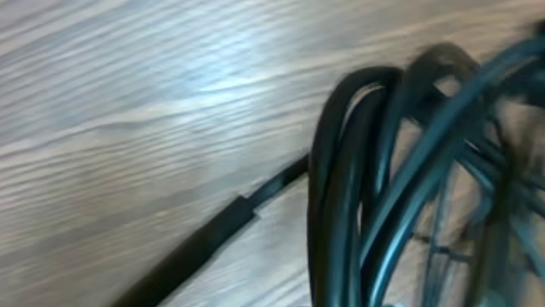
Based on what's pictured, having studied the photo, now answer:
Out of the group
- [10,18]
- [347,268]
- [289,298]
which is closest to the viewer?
[347,268]

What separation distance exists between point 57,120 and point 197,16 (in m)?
0.131

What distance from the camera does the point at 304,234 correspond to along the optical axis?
448 millimetres

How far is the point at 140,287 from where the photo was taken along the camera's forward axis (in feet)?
1.394

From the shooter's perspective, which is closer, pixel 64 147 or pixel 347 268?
pixel 347 268

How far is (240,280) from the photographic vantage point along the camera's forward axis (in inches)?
17.30

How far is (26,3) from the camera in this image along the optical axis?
0.407 metres

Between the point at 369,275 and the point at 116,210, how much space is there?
360mm

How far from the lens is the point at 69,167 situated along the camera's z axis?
414mm

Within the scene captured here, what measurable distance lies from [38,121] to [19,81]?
0.031m

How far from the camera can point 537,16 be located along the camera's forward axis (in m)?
0.487

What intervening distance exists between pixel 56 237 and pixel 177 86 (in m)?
0.144

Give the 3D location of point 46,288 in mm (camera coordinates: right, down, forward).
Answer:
(-165, 101, 413)

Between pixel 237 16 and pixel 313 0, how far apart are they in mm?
67

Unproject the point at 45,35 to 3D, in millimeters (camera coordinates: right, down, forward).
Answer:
(-164, -86, 409)

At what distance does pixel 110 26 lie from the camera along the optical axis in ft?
1.368

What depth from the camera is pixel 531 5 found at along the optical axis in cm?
48.7

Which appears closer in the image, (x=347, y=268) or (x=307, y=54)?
(x=347, y=268)

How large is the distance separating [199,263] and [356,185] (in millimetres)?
353

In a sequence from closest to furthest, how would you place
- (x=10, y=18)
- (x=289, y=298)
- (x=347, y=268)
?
(x=347, y=268), (x=10, y=18), (x=289, y=298)

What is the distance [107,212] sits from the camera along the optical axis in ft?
1.376

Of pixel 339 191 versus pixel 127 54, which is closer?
pixel 339 191

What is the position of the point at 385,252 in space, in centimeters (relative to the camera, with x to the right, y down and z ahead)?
(2.0, 1.8, 9.0)
